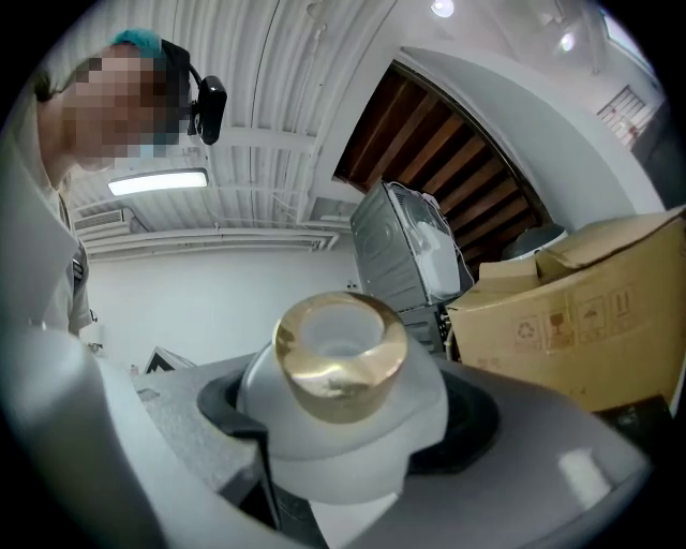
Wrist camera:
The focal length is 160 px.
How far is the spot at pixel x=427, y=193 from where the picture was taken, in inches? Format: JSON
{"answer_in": 45.6}
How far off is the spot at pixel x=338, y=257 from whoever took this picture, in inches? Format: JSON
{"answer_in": 116.3}
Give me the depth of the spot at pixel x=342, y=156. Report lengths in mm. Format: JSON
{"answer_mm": 1686}
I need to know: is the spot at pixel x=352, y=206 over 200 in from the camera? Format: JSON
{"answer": false}
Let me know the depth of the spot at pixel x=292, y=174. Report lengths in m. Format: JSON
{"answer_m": 1.708}
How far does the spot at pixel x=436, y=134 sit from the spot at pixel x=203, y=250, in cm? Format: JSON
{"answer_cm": 328.4}
